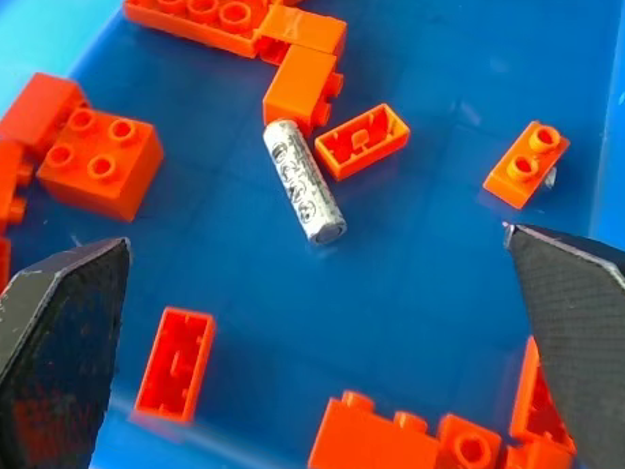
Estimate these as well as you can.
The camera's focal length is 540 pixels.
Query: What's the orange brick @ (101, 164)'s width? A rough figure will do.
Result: 3 centimetres.
